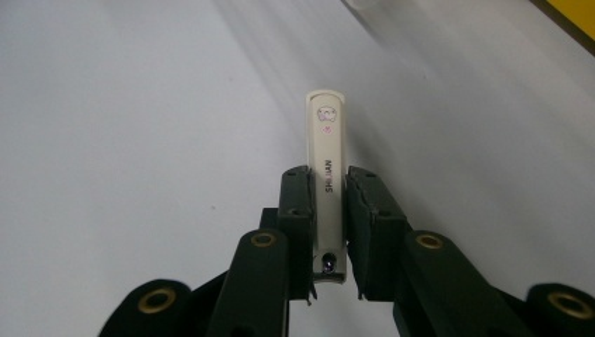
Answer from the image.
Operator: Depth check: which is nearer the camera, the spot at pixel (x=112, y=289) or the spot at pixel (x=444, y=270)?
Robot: The spot at pixel (x=444, y=270).
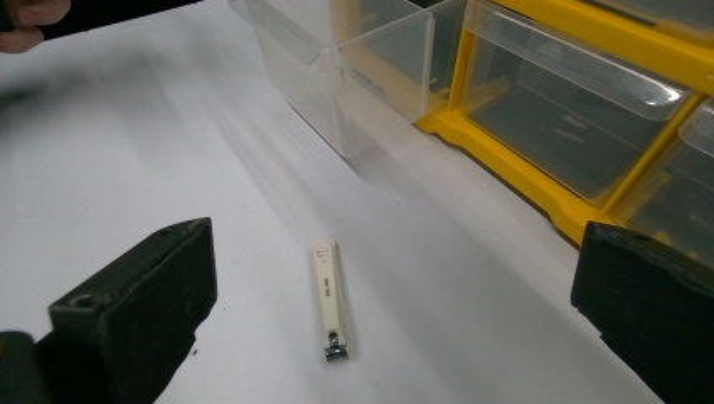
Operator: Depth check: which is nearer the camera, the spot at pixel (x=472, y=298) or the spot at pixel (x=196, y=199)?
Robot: The spot at pixel (x=472, y=298).
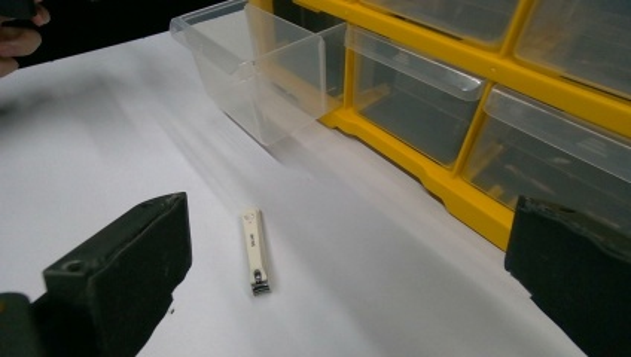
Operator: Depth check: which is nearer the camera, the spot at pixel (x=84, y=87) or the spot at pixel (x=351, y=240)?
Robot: The spot at pixel (x=351, y=240).
